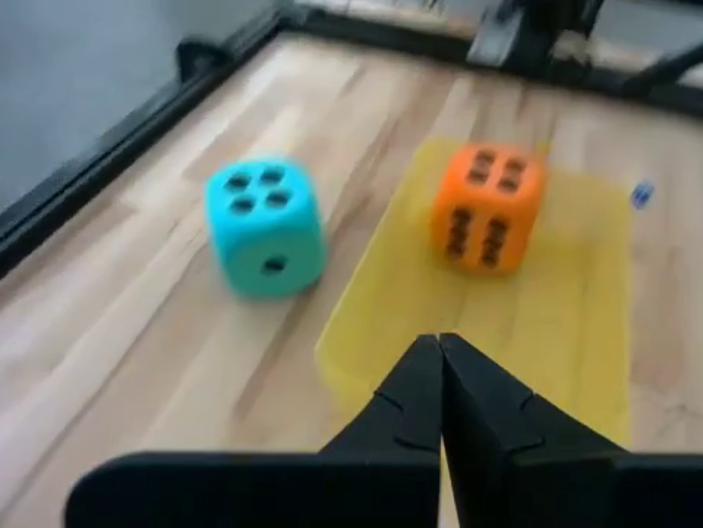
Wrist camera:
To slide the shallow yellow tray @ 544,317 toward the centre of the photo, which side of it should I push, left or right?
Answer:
right
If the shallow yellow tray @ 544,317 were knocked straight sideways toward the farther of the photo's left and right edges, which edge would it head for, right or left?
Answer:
left
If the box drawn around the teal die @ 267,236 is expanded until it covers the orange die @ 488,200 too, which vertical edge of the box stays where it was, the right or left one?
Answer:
left
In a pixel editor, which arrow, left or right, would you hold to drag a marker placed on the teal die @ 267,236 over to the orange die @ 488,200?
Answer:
right
